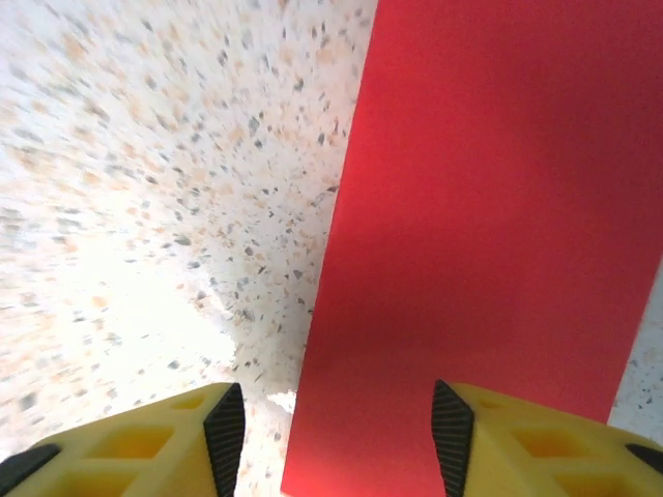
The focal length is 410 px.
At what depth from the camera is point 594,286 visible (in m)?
0.12

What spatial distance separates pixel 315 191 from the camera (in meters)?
0.12

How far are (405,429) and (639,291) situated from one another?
81mm

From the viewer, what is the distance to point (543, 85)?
0.11 meters

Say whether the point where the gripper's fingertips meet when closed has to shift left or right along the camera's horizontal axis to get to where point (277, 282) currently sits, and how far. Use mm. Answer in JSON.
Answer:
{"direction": "left", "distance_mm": 19}

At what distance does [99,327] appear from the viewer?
12.7 cm

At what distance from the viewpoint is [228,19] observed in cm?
12.0

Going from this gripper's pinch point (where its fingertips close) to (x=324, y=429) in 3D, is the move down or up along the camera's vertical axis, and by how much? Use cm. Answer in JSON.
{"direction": "down", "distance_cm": 1.9}

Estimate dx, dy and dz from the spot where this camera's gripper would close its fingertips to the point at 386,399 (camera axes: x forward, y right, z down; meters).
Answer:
(0.028, 0.015, 0.009)

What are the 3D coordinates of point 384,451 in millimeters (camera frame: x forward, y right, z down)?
(123, 16, 61)

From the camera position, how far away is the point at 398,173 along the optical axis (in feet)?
0.37

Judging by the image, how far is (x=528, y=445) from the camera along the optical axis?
69 millimetres

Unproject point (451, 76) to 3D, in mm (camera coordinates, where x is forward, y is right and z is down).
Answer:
(110, 32, -48)

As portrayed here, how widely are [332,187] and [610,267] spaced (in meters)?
0.09

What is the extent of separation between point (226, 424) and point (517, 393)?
8.7cm

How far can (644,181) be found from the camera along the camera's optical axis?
0.377ft

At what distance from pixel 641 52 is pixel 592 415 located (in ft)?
0.35

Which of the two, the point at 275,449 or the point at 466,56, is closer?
the point at 466,56

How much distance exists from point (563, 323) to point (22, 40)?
0.599 feet

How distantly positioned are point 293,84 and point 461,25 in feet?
0.16

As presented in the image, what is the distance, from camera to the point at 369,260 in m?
0.12

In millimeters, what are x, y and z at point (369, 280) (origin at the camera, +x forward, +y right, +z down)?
(117, 10, 8)

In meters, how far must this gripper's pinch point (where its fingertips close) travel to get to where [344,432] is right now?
0.04
